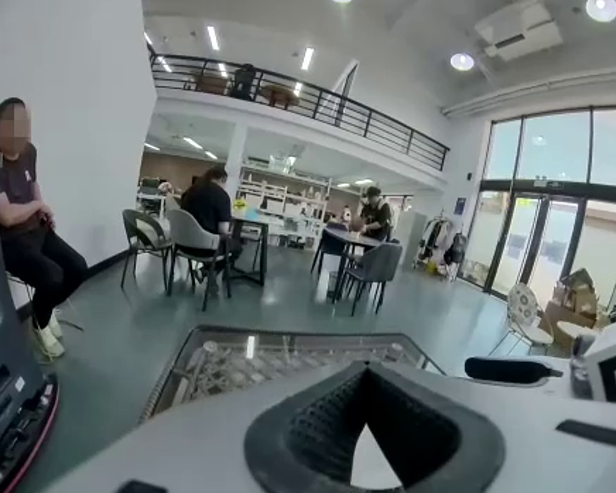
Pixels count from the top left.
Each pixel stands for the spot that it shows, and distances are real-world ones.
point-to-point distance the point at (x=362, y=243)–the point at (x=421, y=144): 445 cm
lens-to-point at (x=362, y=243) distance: 210 cm
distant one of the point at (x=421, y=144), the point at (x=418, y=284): the point at (x=421, y=144)
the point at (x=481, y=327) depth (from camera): 198 cm
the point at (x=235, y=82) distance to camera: 371 cm
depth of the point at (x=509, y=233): 321 cm
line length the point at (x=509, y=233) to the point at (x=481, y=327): 272 cm
